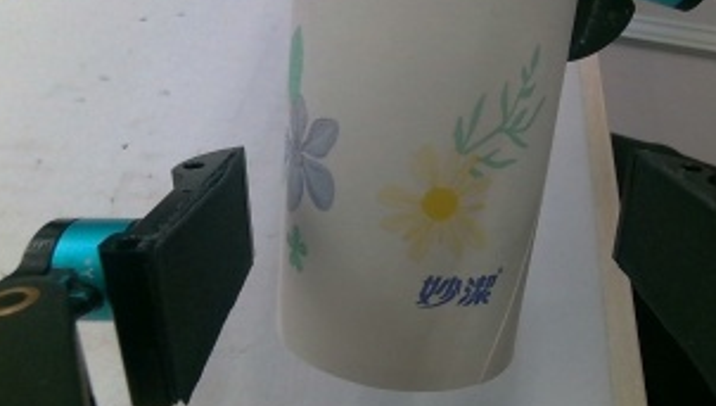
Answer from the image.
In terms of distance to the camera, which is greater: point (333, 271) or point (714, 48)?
point (714, 48)

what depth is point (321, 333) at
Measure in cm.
10.2 centimeters

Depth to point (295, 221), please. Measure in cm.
10.2 centimeters

